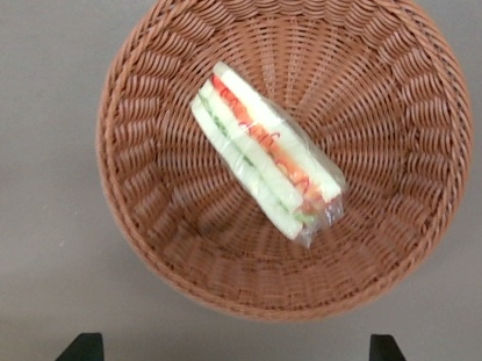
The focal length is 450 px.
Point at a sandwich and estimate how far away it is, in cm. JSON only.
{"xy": [265, 154], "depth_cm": 30.7}
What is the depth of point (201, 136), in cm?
38.2
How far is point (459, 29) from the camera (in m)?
0.374
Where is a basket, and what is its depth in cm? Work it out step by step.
Pixel: (149, 87)
Endpoints: (96, 136), (472, 136)
Apparent size = 472 - 96 = 376 px
Real size ≈ 28.6 cm
Depth = focal length * real size / apparent size = 450 * 28.6 / 376 = 34.2 cm
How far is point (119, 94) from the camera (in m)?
0.331
